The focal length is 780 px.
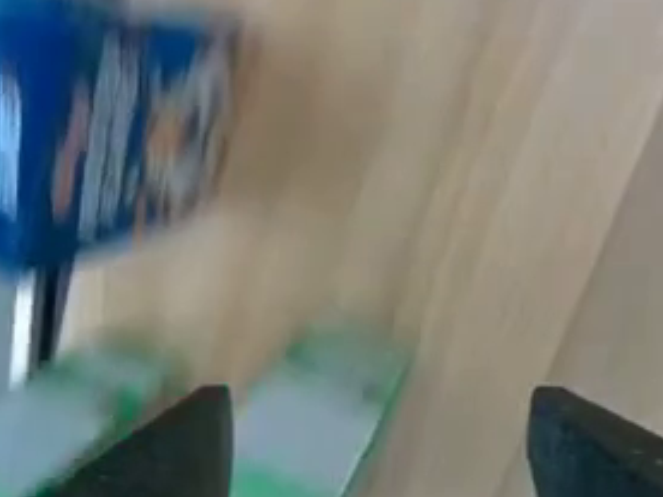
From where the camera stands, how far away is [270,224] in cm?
30.1

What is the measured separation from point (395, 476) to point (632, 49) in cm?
17.9

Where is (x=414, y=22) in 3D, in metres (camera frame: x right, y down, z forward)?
(0.028, -0.078, 0.273)

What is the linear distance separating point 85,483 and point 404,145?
0.222m

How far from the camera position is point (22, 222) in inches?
7.36

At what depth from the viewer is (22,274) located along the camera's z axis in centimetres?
19.3

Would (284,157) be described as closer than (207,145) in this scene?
No

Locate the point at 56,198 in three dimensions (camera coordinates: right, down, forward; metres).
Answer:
(-0.069, -0.013, 0.195)

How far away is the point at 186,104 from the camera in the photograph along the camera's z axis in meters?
0.242

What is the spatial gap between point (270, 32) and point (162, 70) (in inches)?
2.99

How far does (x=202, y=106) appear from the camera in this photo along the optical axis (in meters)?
0.254

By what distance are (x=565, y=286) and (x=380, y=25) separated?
0.113 metres

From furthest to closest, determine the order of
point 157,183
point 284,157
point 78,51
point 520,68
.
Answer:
point 284,157 → point 520,68 → point 157,183 → point 78,51

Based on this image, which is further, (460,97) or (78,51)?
(460,97)

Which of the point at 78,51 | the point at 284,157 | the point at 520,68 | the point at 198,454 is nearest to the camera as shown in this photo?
the point at 198,454

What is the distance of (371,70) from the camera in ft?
0.917

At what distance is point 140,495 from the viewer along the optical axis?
70 millimetres

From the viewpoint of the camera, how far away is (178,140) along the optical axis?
0.246 m

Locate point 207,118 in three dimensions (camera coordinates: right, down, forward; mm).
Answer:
(-41, -43, 261)

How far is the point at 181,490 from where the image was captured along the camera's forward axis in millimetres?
76

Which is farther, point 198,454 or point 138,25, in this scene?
point 138,25

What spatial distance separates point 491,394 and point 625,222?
0.286ft

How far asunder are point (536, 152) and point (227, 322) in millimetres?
136
